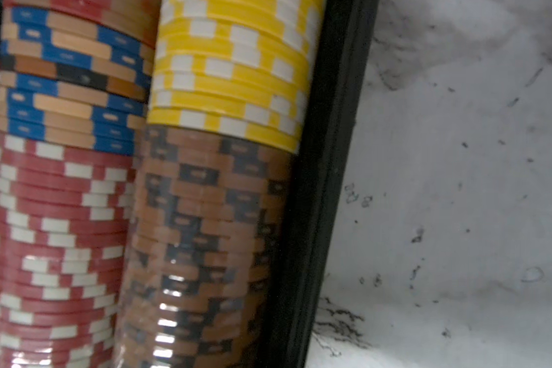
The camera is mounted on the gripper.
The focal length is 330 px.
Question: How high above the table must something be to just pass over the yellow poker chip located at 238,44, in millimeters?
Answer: 45 millimeters

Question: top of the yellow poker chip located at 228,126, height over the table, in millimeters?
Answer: 46 millimeters

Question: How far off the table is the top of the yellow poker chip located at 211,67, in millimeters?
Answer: 45 millimeters

